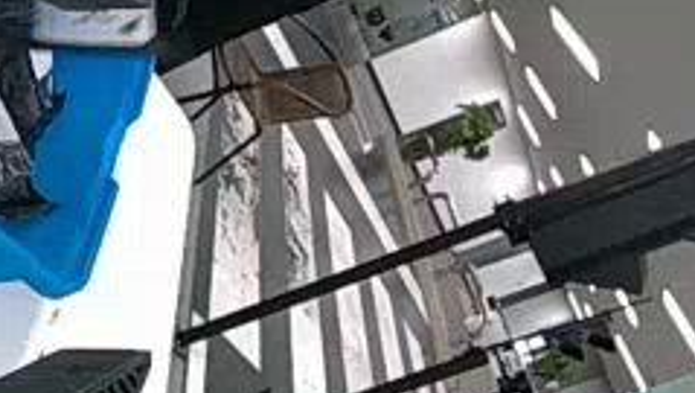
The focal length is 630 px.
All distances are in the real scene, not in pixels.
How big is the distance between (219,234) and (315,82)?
30.75 inches

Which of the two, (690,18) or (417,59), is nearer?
(690,18)

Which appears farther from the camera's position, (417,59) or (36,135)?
(417,59)

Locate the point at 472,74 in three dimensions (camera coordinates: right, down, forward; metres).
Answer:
(1.278, -1.246, 6.345)

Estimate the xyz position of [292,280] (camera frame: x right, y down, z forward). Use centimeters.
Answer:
(-28.8, 44.5, 338.3)

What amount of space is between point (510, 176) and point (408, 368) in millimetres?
2353

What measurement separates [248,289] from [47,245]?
8.073 ft

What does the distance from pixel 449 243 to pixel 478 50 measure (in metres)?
4.752

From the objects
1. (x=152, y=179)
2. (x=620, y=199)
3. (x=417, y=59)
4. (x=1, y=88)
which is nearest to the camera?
(x=1, y=88)

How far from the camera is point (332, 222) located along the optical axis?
472.4cm

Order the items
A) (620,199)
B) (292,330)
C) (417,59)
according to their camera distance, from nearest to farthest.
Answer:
(620,199), (292,330), (417,59)

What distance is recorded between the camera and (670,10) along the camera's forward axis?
3.926 m

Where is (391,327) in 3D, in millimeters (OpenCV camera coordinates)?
(365, 1075, 5230)

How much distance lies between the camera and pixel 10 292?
0.425 metres

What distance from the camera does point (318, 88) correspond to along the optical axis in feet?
8.172

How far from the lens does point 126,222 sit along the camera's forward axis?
0.593 m

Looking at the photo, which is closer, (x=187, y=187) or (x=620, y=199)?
(x=187, y=187)

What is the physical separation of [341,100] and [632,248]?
124.9 cm

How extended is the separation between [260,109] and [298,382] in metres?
1.301

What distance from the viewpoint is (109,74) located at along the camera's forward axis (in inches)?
21.66

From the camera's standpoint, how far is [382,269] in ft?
6.397

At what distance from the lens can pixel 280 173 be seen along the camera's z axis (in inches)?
155.32

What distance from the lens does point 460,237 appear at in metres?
1.896
